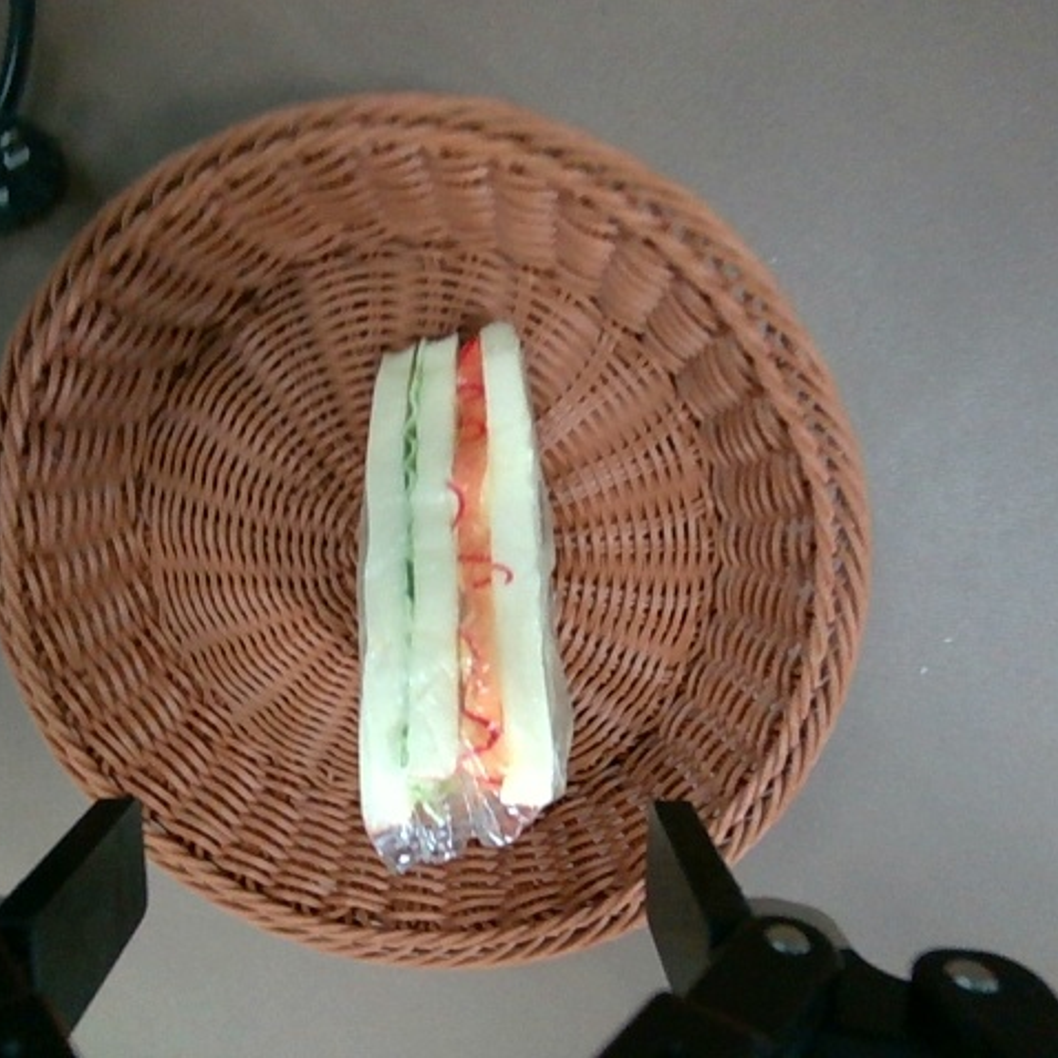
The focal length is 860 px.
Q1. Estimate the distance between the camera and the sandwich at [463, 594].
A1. 247 mm

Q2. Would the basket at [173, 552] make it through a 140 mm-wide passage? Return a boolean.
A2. false

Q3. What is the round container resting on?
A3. It is resting on a plain grey surface.

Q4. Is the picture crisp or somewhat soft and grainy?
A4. The picture is somewhat soft and grainy.

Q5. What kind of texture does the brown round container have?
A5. A woven, wicker-like texture

